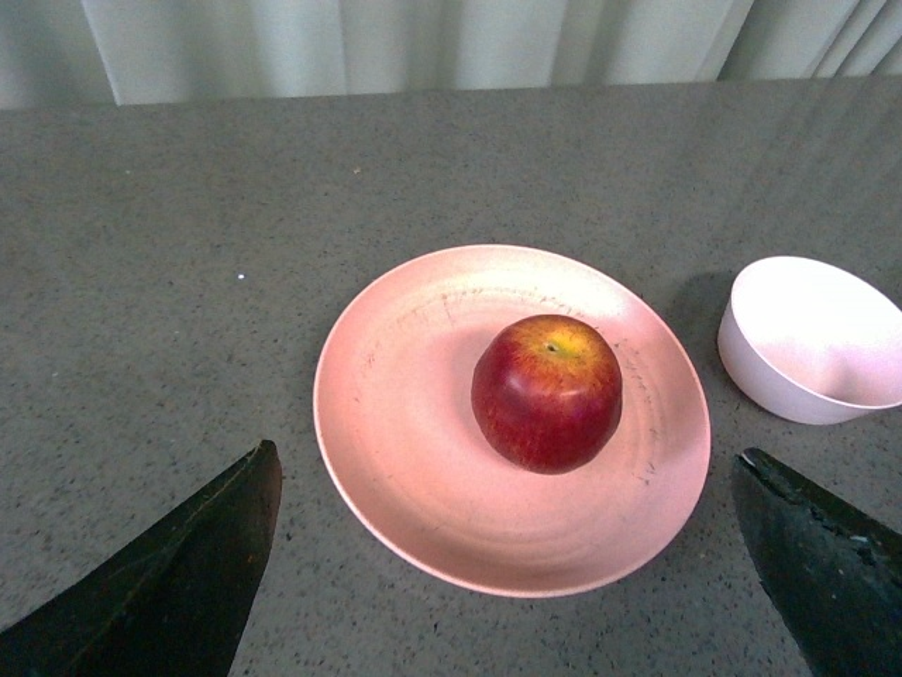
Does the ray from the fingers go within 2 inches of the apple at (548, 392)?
No.

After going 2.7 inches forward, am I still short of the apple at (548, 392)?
Yes.

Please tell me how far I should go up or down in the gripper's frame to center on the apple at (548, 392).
3.3 inches down.

